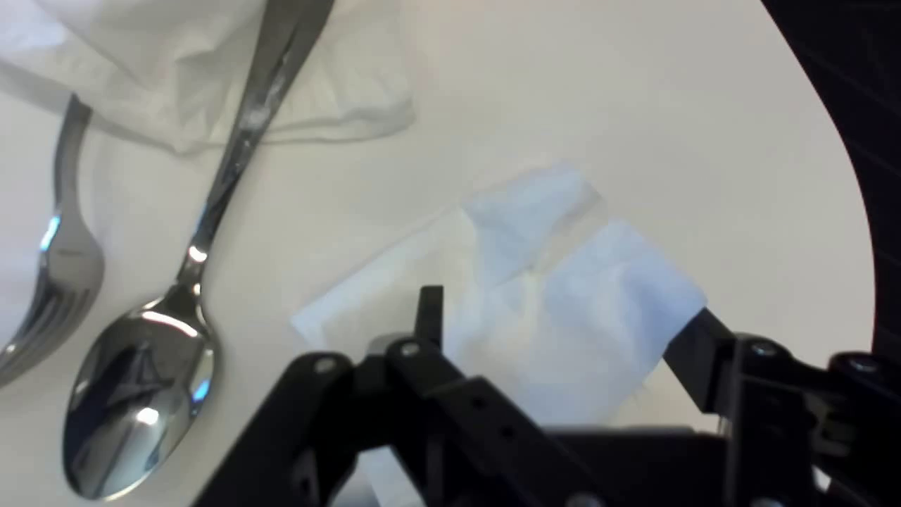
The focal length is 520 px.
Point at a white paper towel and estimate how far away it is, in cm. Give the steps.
Pixel: (571, 303)
Endpoints: (414, 233), (605, 417)
Size in the image = sqrt((605 - 414)^2 + (417 - 233)^2) = 265 px
True size ≈ 9.8 cm
Depth = focal length * true size / size in the image = 520 * 9.8 / 265 = 19.2 cm
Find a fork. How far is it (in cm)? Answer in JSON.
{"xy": [70, 268], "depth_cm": 15.7}
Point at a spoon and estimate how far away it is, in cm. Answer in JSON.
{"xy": [145, 375], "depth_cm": 15.2}
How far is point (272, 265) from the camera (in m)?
0.175
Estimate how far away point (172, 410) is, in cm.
15.2
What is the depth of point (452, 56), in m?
0.178
